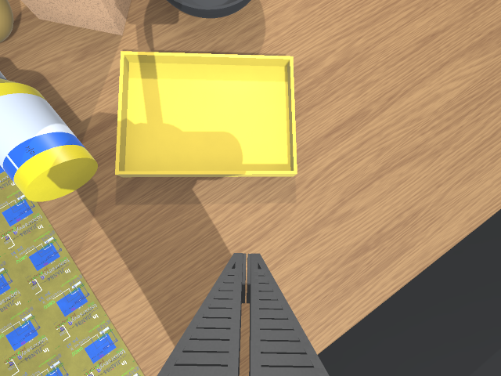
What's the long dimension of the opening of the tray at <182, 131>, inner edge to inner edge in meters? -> 0.171 meters.
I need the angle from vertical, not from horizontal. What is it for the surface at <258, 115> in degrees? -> 90°.
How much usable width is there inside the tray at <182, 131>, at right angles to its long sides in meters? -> 0.120 meters.
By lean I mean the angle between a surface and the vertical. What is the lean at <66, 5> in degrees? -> 0°.
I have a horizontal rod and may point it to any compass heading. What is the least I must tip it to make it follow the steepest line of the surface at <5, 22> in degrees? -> 77°.
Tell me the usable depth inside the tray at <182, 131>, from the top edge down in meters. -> 0.014 meters.
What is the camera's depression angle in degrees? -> 82°.
